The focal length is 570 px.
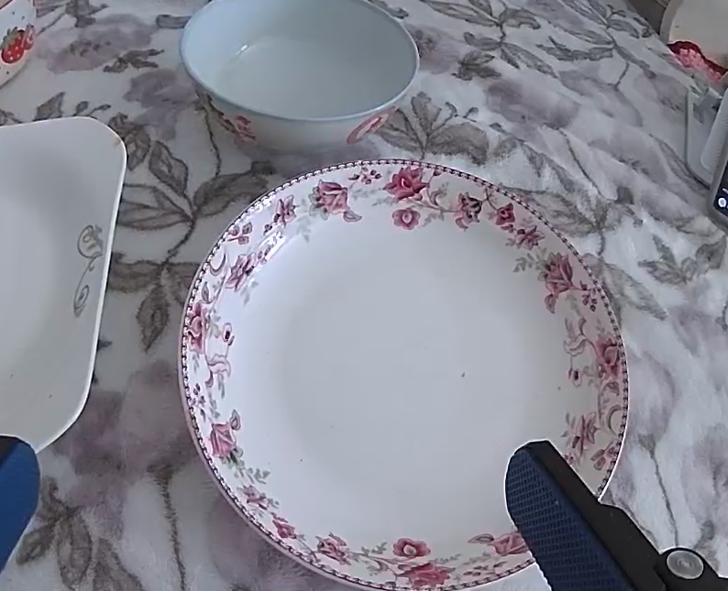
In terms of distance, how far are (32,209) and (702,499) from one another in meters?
0.350

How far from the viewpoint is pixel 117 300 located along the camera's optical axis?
0.728ft

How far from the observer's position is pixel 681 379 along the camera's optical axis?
254mm

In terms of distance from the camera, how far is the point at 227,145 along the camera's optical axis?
10.78 inches

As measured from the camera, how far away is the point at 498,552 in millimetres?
185

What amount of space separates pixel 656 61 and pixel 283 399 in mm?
418

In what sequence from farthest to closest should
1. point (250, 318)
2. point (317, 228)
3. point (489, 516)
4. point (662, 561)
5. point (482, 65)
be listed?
point (482, 65) → point (317, 228) → point (250, 318) → point (489, 516) → point (662, 561)

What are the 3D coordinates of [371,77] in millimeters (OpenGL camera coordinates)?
(6, 110, -272)

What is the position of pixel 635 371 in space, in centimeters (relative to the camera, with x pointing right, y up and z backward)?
(13.3, -3.7, -25.1)

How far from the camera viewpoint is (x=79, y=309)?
7.79 inches

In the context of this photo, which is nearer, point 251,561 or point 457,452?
point 251,561

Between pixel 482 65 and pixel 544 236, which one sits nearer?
pixel 544 236

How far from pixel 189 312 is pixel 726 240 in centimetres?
31.9

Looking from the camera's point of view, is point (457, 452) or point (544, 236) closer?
point (457, 452)

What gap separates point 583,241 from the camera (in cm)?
28.3

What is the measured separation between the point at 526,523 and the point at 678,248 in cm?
26.0

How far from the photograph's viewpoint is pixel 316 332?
22.9 centimetres

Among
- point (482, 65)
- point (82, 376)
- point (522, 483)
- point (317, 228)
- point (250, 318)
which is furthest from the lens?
point (482, 65)

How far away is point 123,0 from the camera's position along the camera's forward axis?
32.6cm

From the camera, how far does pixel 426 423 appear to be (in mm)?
219

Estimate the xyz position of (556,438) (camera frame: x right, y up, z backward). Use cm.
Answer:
(8.2, -5.9, -22.2)

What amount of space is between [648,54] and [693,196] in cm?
16.6

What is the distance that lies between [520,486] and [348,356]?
129 millimetres
